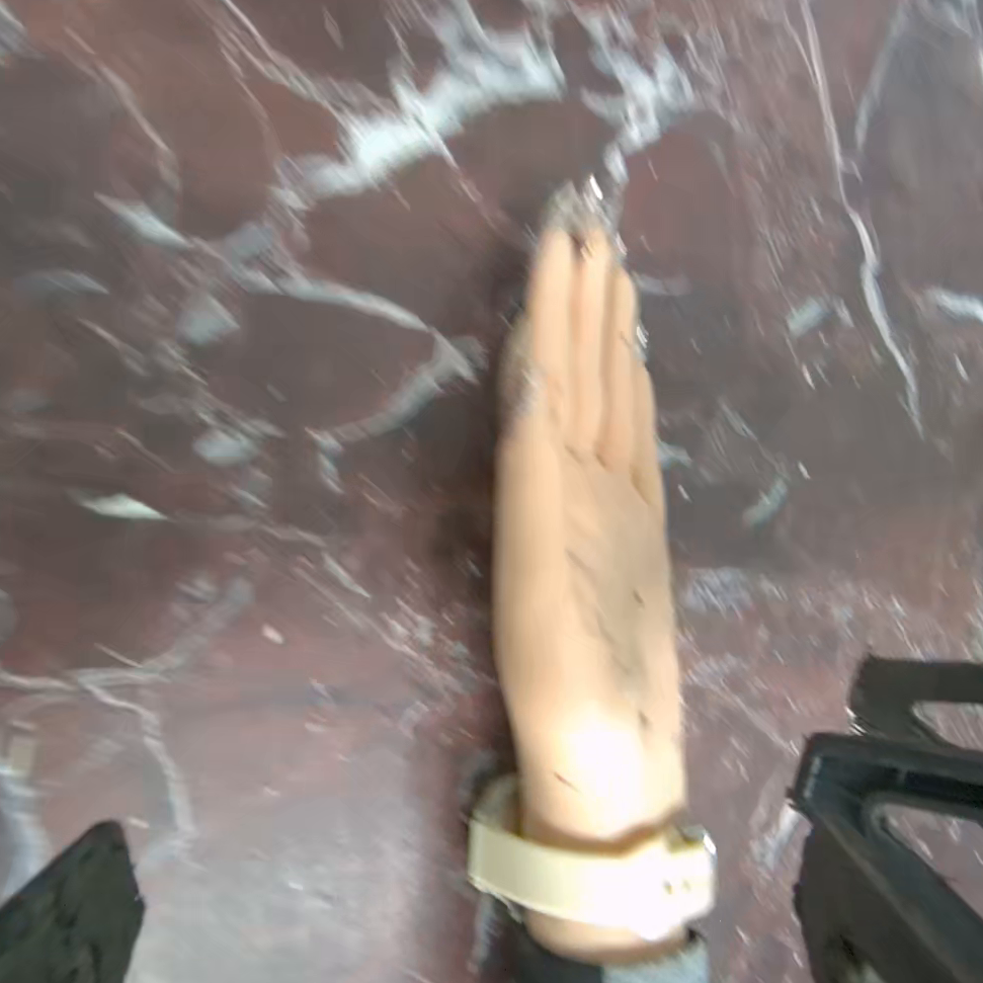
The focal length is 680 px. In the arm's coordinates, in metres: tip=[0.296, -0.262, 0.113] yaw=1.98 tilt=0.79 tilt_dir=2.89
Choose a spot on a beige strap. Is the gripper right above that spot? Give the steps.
Beige strap: at (645, 888)
Where the gripper would land: (267, 713)
Offset right in the picture ≈ 0.079 m
Offset up in the picture ≈ -0.039 m
Picture right, in the arm's axes = (cos(yaw), sin(yaw)) = (cos(1.98), sin(1.98)) = (-0.398, 0.917)
Picture up, in the arm's axes = (-sin(yaw), cos(yaw)) = (-0.917, -0.398)
Move = offset right * picture right + offset up * picture up = 0.079 * (-0.398, 0.917) + (-0.039) * (-0.917, -0.398) = (0.004, 0.088) m
Target = tip + move = (0.296, -0.262) + (0.004, 0.088) = (0.300, -0.174) m
Length of the move = sqrt(0.004^2 + 0.088^2) = 0.088 m
Lined up (within 0.02 m)? 0.088 >= 0.02, so no
